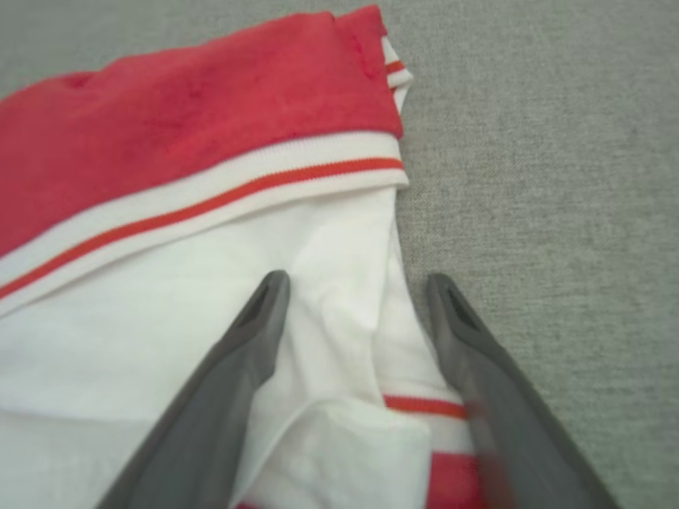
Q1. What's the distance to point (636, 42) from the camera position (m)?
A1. I'd say 0.134 metres.

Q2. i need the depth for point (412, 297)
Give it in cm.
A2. 9.9 centimetres or so.

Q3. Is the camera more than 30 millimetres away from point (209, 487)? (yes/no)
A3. Yes.

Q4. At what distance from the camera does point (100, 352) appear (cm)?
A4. 9.8 centimetres.

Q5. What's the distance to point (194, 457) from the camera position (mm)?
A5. The depth is 59 millimetres.

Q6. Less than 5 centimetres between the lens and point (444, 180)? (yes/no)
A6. No.

